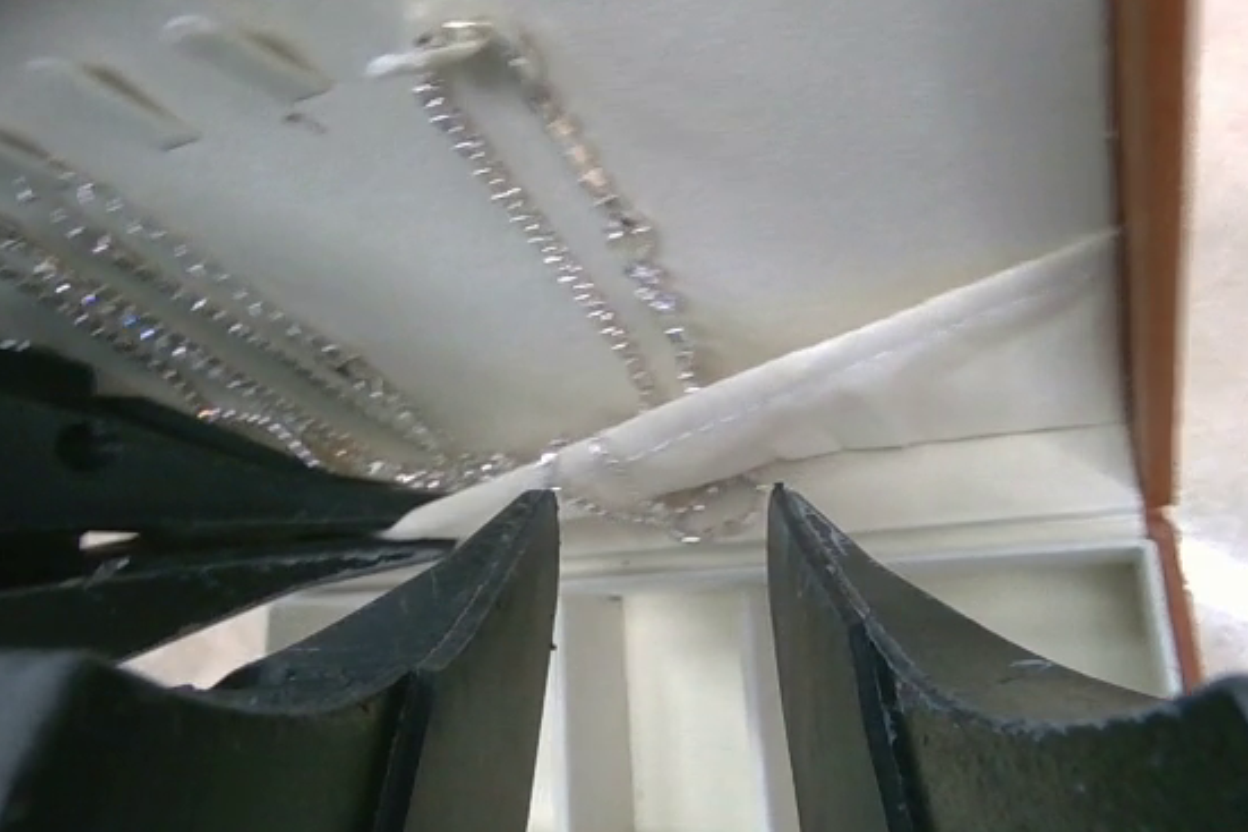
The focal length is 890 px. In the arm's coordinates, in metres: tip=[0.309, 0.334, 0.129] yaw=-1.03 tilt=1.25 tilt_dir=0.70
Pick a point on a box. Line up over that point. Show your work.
Box: pixel (877, 75)
Going straight down, the gripper lands at: (760, 553)
Error right in the picture ≈ 0.050 m
Error up in the picture ≈ 0.041 m
Picture right, in the arm's axes = (cos(yaw), sin(yaw)) = (cos(-1.03), sin(-1.03)) = (0.515, -0.857)
Picture up, in the arm's axes = (-sin(yaw), cos(yaw)) = (0.857, 0.515)
Move = error right × picture right + error up × picture up = 0.050 × (0.515, -0.857) + 0.041 × (0.857, 0.515) = (0.061, -0.022) m
New position = tip + move = (0.309, 0.334) + (0.061, -0.022) = (0.370, 0.312) m
Length of the move = √(0.061² + (-0.022)²) = 0.065 m
Lined up already (within 0.02 m)? 0.065 ≥ 0.02, so no
